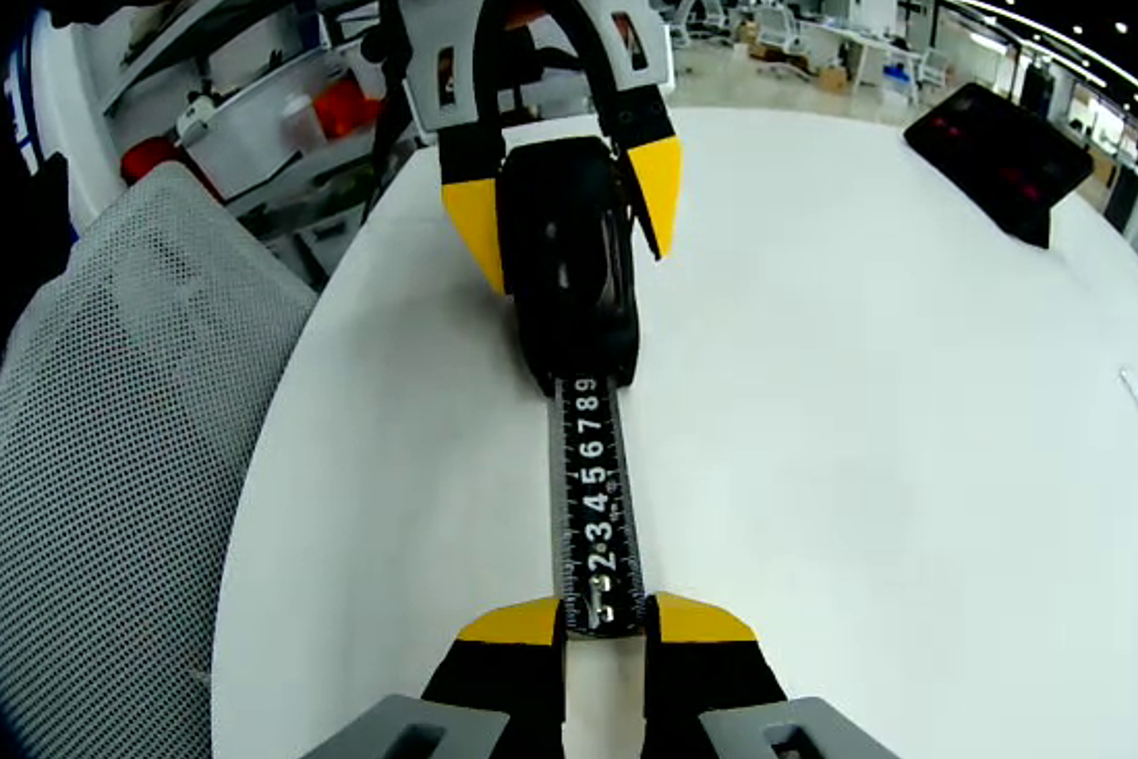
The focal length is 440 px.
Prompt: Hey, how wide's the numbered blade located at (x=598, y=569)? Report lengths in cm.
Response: 2.4

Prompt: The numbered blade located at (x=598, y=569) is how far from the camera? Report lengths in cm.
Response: 12.1

